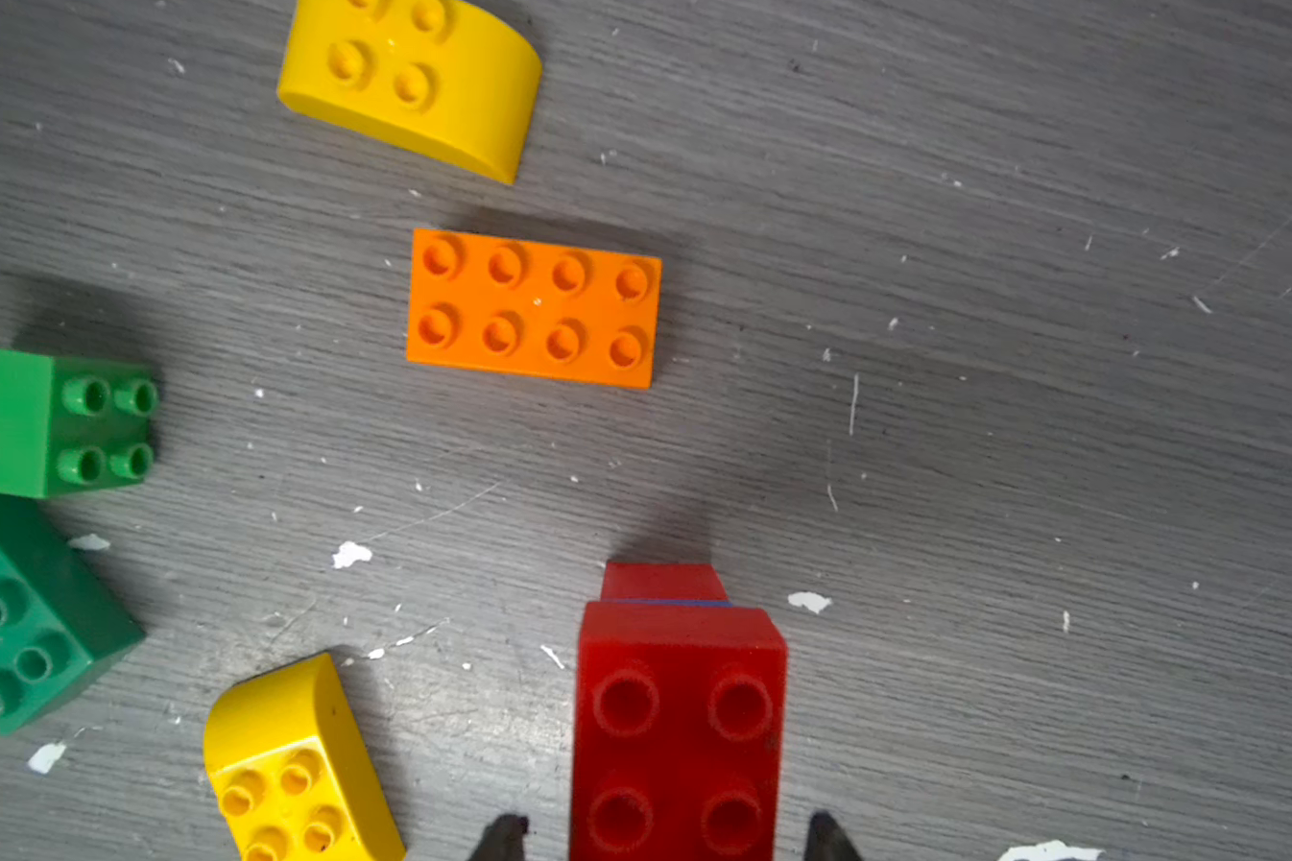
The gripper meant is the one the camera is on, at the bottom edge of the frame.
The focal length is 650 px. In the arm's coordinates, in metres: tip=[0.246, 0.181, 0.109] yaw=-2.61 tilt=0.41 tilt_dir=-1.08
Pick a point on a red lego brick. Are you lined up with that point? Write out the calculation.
Red lego brick: pixel (681, 673)
Spot straight below the gripper: (680, 845)
Gap right in the picture ≈ 0.000 m
Gap up in the picture ≈ 0.026 m
Picture right, in the arm's axes = (cos(yaw), sin(yaw)) = (cos(-2.61), sin(-2.61)) = (-0.862, -0.507)
Picture up, in the arm's axes = (-sin(yaw), cos(yaw)) = (0.507, -0.862)
Move = gap right × picture right + gap up × picture up = 0.000 × (-0.862, -0.507) + 0.026 × (0.507, -0.862) = (0.013, -0.022) m
Target = tip + move = (0.246, 0.181) + (0.013, -0.022) = (0.259, 0.159) m
Length of the move = √(0.013² + (-0.022)²) = 0.026 m
Lined up (within 0.02 m)? 0.026 ≥ 0.02, so no
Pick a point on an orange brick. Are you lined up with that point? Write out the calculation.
Orange brick: pixel (527, 309)
Spot straight below the gripper: (680, 845)
Gap right in the picture ≈ -0.038 m
Gap up in the picture ≈ 0.085 m
Picture right, in the arm's axes = (cos(yaw), sin(yaw)) = (cos(-2.61), sin(-2.61)) = (-0.862, -0.507)
Picture up, in the arm's axes = (-sin(yaw), cos(yaw)) = (0.507, -0.862)
Move = gap right × picture right + gap up × picture up = -0.038 × (-0.862, -0.507) + 0.085 × (0.507, -0.862) = (0.076, -0.054) m
Target = tip + move = (0.246, 0.181) + (0.076, -0.054) = (0.322, 0.127) m
Length of the move = √(0.076² + (-0.054)²) = 0.093 m
Lined up (within 0.02 m)? 0.093 ≥ 0.02, so no
